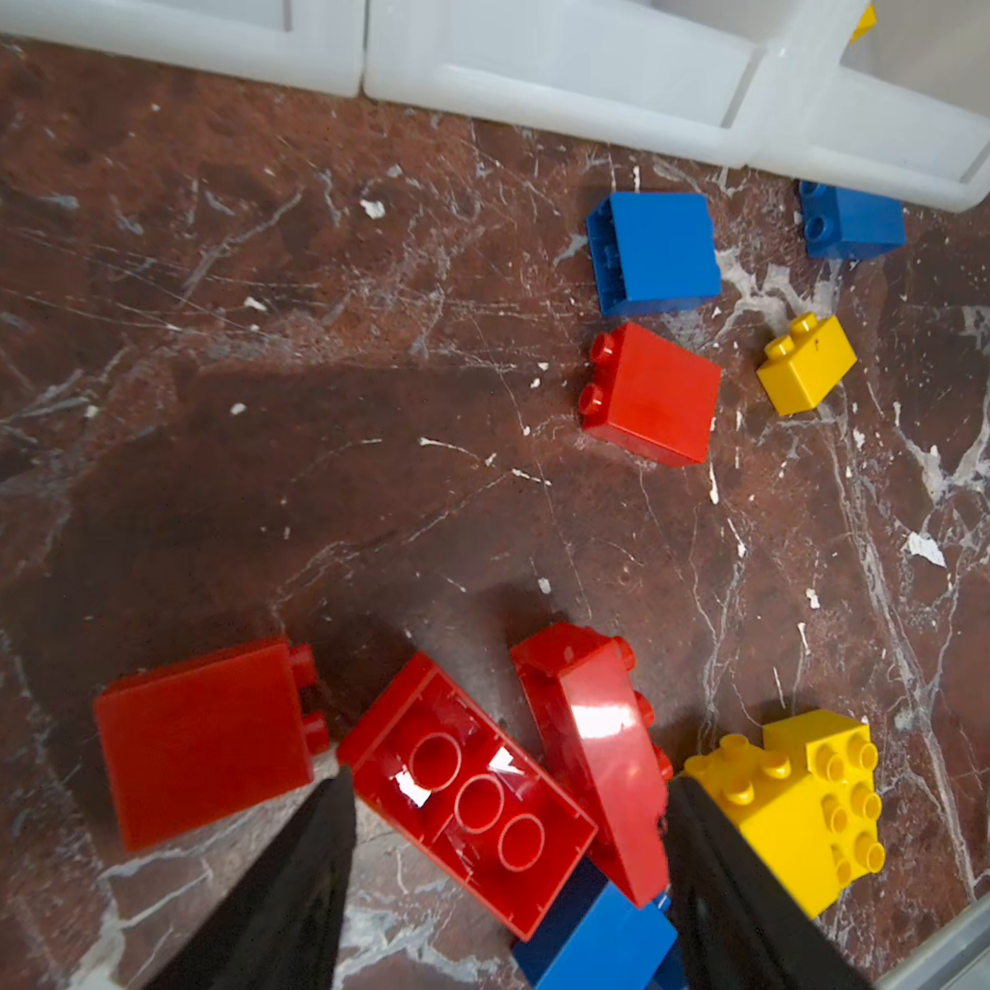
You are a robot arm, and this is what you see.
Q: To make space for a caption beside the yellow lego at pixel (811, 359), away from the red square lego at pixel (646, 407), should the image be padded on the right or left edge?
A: right
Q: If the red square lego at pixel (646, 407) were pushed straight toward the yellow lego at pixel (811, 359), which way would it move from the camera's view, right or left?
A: right
